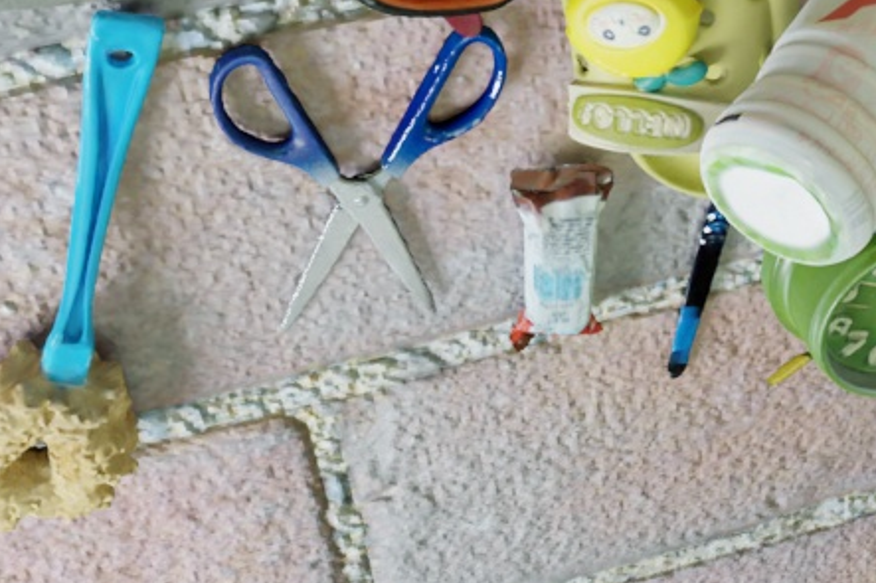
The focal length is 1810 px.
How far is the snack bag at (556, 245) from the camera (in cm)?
78.6
